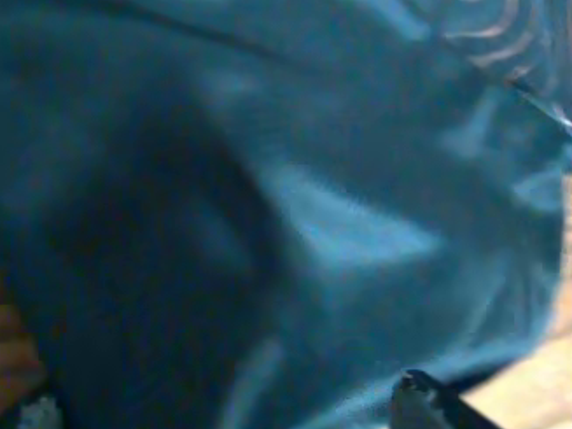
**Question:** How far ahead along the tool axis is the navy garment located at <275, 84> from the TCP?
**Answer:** I'd say 5.9 cm.

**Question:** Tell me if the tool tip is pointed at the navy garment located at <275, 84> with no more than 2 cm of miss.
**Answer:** No.

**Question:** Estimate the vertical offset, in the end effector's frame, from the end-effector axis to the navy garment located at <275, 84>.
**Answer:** The gripper should go 3.8 cm up.

